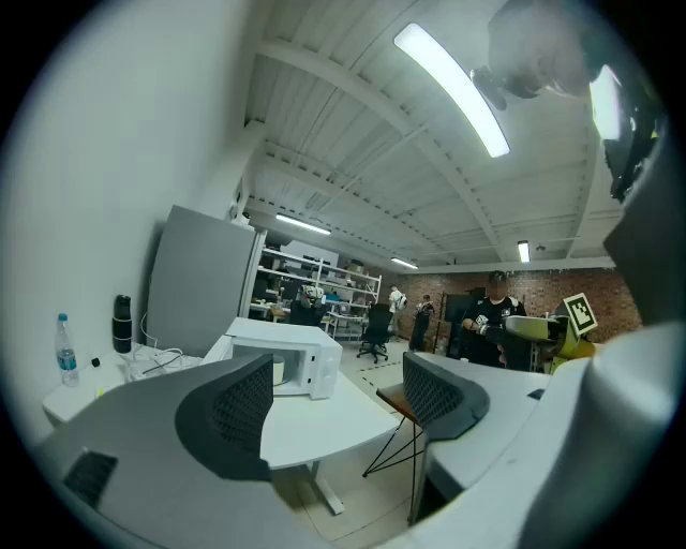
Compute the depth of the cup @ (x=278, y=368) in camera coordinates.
0.57 meters

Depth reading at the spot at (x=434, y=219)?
2.81 meters

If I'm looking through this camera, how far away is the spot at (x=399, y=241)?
4.25 meters

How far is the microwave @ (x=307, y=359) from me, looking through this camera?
0.61 meters

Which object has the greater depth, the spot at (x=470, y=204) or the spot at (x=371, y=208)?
the spot at (x=371, y=208)

